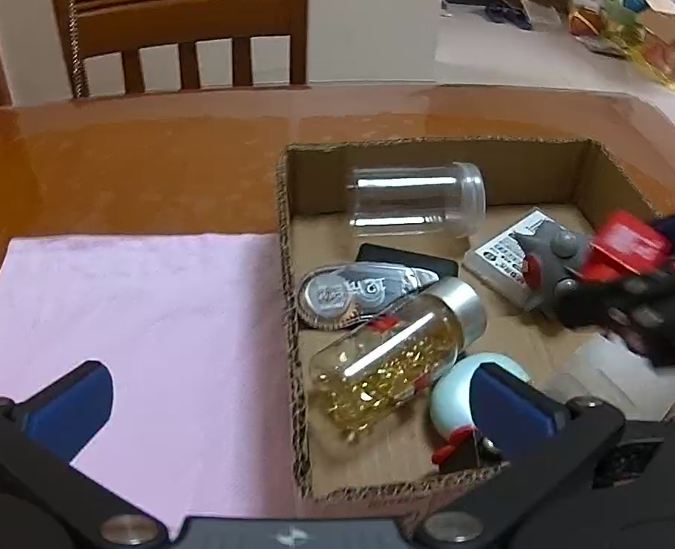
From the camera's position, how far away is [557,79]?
8.230 ft

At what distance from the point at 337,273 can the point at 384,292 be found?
1.23 inches

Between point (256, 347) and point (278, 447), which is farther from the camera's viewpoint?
point (256, 347)

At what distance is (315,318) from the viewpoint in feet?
1.029

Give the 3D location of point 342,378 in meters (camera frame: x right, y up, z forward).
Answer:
(0.003, -0.050, 0.260)

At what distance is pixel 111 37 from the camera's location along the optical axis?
697 mm

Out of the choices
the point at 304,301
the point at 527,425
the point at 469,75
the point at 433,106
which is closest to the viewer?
the point at 527,425

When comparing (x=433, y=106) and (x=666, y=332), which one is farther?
(x=433, y=106)

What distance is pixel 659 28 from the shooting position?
2544 mm

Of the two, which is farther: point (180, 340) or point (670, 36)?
point (670, 36)

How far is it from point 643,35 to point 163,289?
3397 millimetres

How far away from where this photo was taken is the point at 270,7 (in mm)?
726

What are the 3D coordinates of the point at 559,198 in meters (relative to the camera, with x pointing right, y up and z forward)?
(0.185, 0.060, 0.427)

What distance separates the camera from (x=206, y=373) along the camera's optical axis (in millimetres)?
317

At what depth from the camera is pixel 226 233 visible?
16.05 inches

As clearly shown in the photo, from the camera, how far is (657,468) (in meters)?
0.072

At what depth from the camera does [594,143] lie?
392mm

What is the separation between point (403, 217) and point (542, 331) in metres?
0.123

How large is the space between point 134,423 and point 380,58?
2.076 metres

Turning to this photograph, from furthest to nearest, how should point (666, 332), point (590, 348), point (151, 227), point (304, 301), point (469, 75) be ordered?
point (469, 75) → point (151, 227) → point (304, 301) → point (590, 348) → point (666, 332)

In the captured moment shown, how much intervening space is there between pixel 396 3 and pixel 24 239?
6.303ft

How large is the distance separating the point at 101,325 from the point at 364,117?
336 millimetres

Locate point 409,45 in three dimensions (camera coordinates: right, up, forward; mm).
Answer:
(304, 918, 2078)
